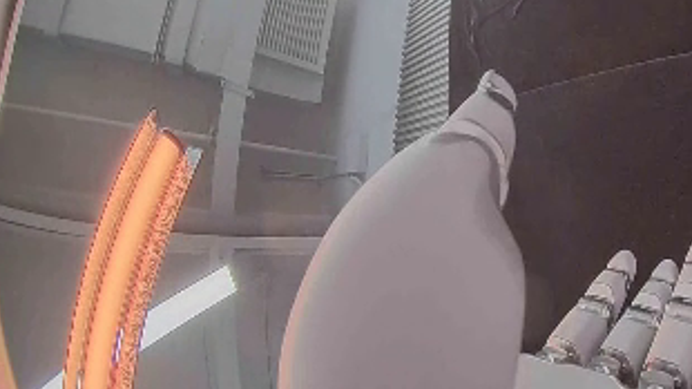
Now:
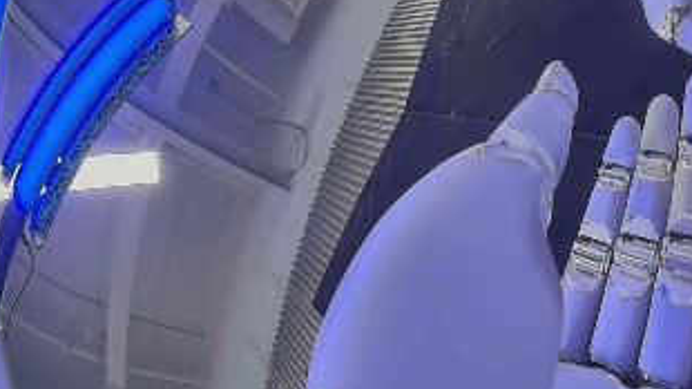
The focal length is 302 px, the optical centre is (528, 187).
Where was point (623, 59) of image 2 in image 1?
out of view
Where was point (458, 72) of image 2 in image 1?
[491, 51]
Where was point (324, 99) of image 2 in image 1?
[369, 136]
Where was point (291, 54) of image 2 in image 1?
[327, 109]
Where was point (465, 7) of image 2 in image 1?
out of view
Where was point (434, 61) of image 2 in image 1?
[462, 52]
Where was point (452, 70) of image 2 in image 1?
[484, 52]
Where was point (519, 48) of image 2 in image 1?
out of view
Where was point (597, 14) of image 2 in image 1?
out of view
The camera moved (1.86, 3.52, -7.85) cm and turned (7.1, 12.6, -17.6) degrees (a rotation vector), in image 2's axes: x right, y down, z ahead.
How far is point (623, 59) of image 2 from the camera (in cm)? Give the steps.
In image 1: out of view, so can't triangulate
Estimated depth ~ 78.3 cm
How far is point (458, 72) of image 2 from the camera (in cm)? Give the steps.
In image 1: (491, 51)
Lens distortion: too large to triangulate
Estimated depth ~ 104.8 cm
